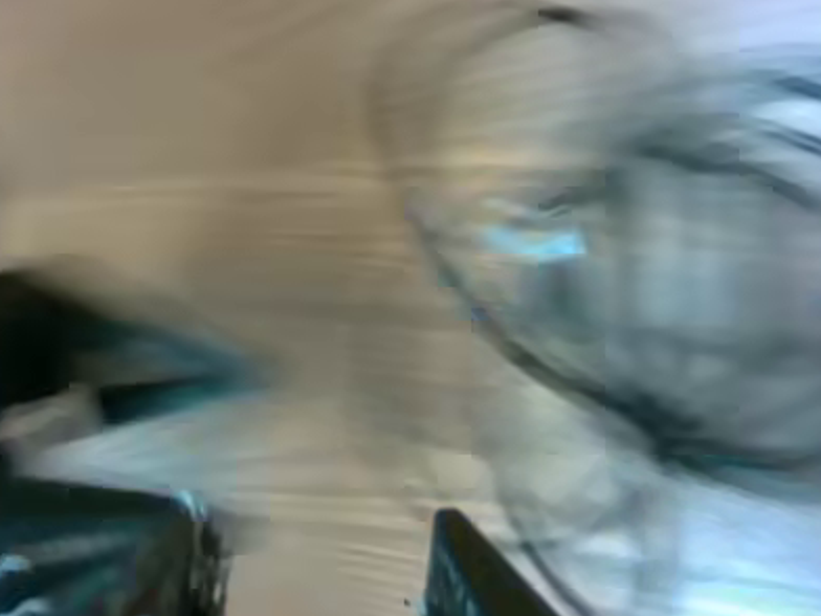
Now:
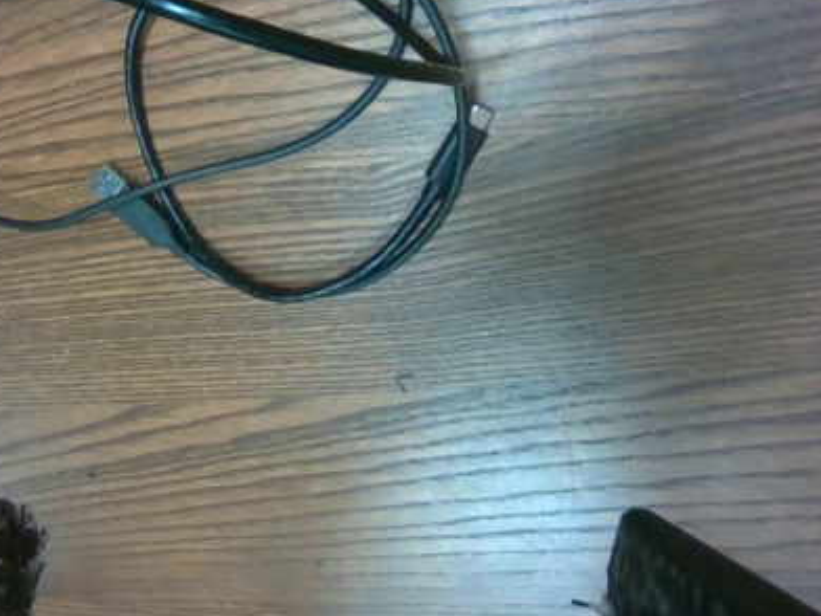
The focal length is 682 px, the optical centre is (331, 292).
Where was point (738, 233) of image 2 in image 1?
out of view
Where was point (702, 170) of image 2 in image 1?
out of view
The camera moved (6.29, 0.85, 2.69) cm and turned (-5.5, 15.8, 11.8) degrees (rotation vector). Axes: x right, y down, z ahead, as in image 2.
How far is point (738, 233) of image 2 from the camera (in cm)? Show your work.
Same point in image 1: out of view, so can't triangulate
Depth ≈ 21.7 cm
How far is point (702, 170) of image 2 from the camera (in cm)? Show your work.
Same point in image 1: out of view, so can't triangulate
Depth ≈ 21.5 cm
